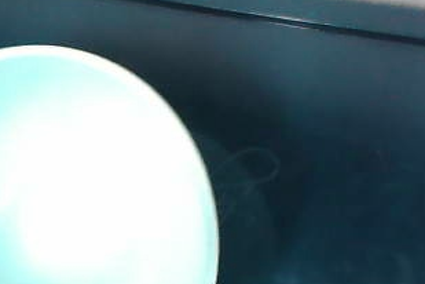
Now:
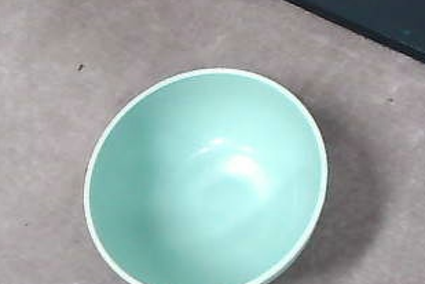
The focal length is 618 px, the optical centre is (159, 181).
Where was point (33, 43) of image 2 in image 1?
out of view
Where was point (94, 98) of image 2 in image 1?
out of view
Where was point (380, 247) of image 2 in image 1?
out of view
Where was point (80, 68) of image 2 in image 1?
out of view
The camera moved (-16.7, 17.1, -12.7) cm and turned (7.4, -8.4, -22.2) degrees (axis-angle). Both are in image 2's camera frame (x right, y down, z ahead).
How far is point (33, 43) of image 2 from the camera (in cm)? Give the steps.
In image 1: out of view, so can't triangulate
Depth: about 44.0 cm
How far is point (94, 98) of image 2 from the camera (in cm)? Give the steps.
In image 1: out of view, so can't triangulate
Depth: about 40.6 cm
